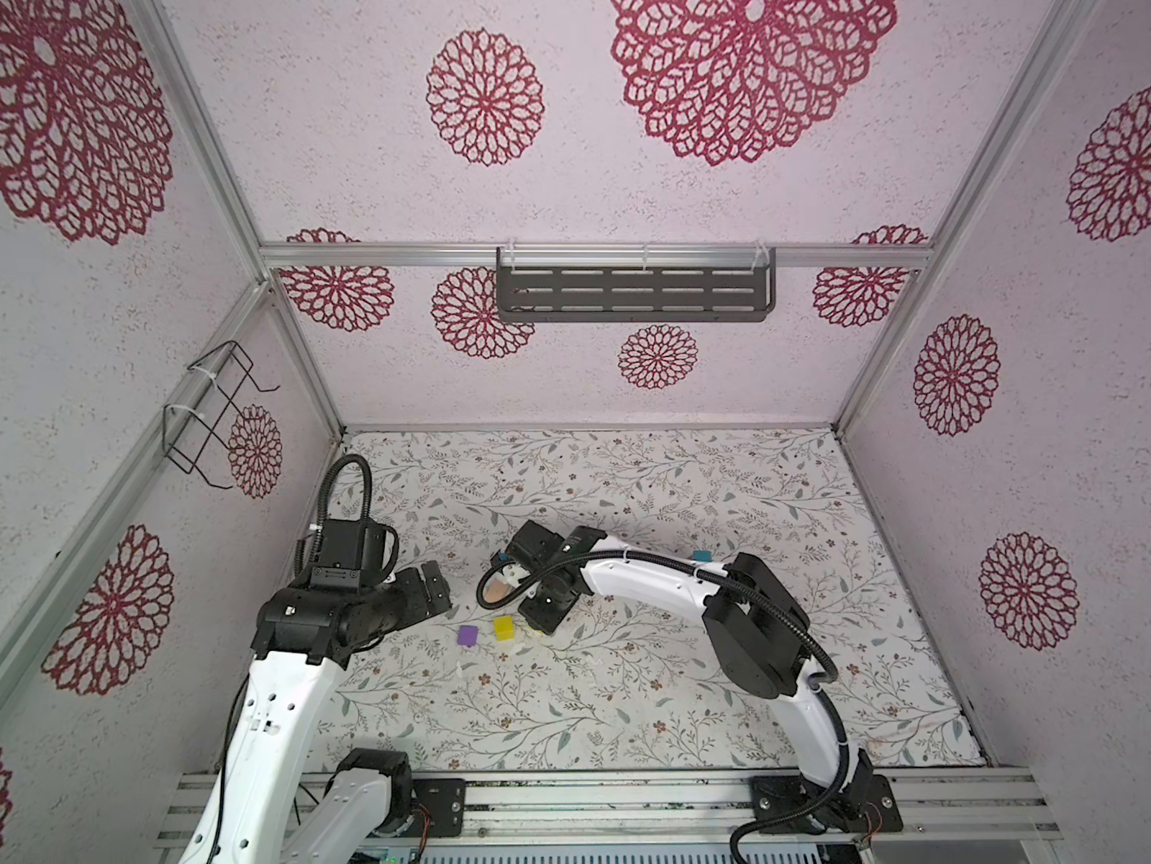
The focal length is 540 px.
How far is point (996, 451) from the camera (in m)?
0.85
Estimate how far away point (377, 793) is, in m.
0.62
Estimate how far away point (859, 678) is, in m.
0.88
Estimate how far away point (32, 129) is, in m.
0.56
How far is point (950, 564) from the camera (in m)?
0.94
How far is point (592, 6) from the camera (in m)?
0.70
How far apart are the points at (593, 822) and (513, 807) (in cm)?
11.5
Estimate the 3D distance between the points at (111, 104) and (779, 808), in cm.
126.2
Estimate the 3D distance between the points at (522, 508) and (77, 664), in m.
0.69
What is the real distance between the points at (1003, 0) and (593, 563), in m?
0.92
